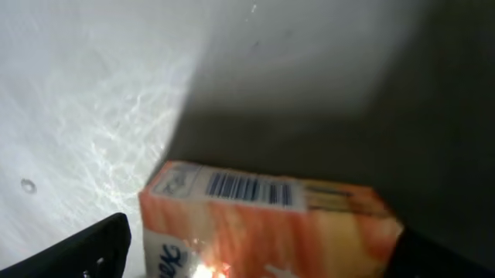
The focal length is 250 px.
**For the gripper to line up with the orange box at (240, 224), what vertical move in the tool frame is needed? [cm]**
Up: 2.0 centimetres

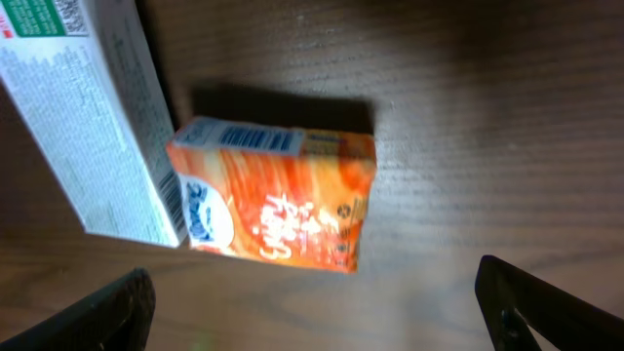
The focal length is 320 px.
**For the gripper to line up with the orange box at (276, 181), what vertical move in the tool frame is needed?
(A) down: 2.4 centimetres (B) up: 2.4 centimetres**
B

